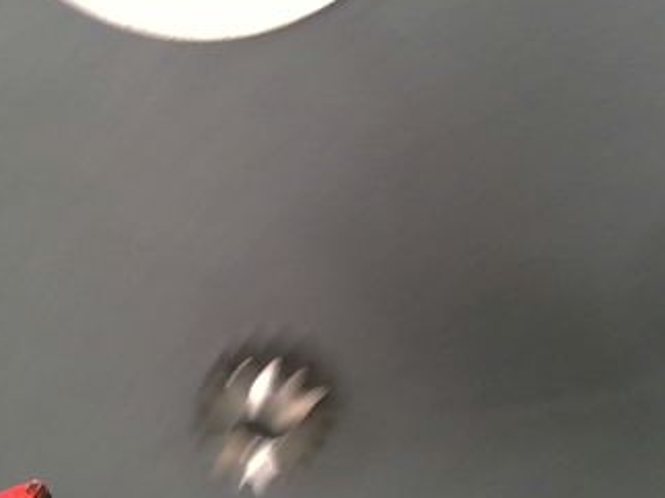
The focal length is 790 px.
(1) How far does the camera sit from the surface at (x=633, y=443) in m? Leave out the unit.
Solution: 0.248
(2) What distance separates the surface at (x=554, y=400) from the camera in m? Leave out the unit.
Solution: 0.246
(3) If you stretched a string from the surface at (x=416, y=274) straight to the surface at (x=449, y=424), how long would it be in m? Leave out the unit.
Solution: 0.053
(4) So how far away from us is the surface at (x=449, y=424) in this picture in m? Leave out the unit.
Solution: 0.252
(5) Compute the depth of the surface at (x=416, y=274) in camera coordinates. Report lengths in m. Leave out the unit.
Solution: 0.236
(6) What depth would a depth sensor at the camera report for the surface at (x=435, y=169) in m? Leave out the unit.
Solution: 0.224
